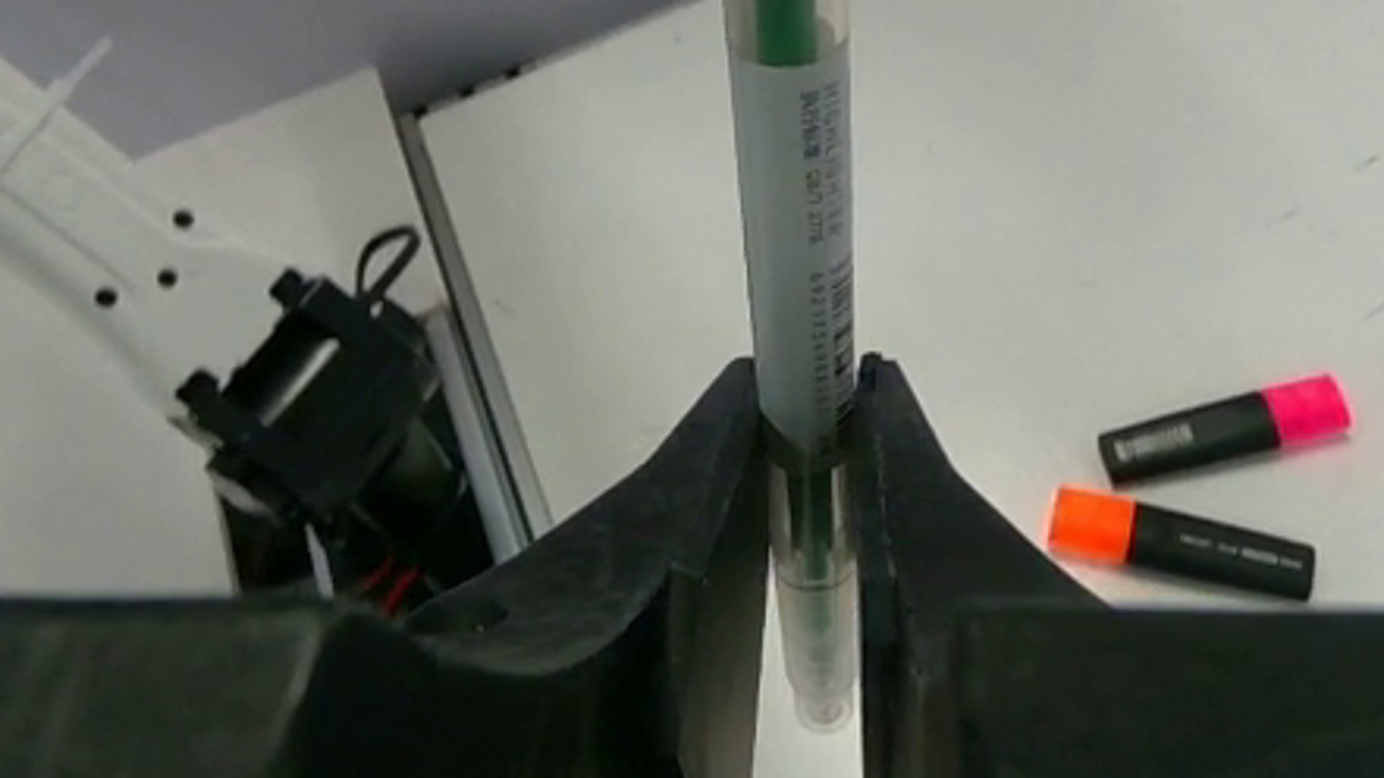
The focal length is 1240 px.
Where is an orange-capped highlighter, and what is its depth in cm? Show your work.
Position in the image: (1103, 528)
Opposite edges: (1051, 517), (1312, 573)
Size in pixels = √((1312 - 1051)² + (573 - 517)²) = 267 px
True size ≈ 10.4 cm
Distance = focal length × true size / size in pixels = 1240 × 10.4 / 267 = 48.3 cm
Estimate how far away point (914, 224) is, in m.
0.625
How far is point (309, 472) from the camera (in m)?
0.440
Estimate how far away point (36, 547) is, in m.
0.572
